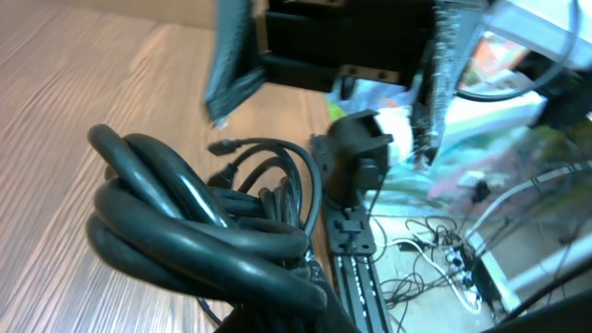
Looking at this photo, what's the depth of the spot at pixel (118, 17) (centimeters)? The spot at pixel (118, 17) sits about 74.8 centimeters away.
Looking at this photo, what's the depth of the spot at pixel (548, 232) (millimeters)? Depth: 1725 millimeters.
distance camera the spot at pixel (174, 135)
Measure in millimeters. The depth is 522 millimeters.
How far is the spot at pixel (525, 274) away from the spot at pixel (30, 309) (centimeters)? I get 173.6 centimeters.
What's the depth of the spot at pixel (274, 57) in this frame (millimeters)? Looks like 201 millimeters.
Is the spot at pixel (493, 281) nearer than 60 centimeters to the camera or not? No.
